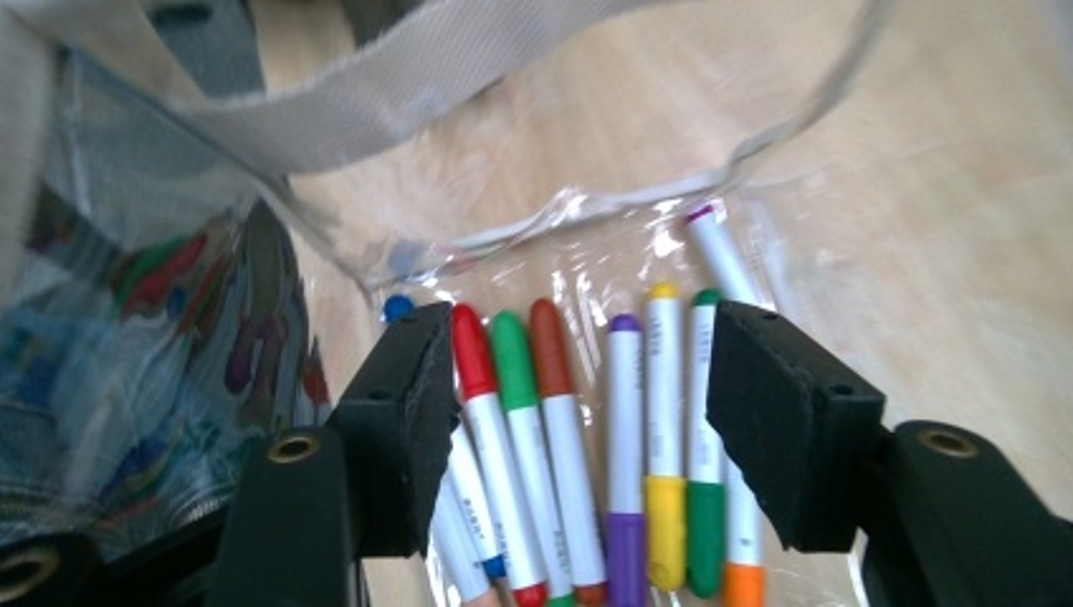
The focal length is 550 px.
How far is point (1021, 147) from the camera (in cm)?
29.1
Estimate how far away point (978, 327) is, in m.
0.267
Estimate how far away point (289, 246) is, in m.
0.293
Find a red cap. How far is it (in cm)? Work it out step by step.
Position in the image: (466, 330)
Edge pixels: (462, 303), (480, 392)
Span in pixels = √((480 - 462)² + (392 - 303)²) = 91 px
True span ≈ 4.4 cm
Distance = focal length · true span / span in pixels = 550 · 4.4 / 91 = 26.6 cm
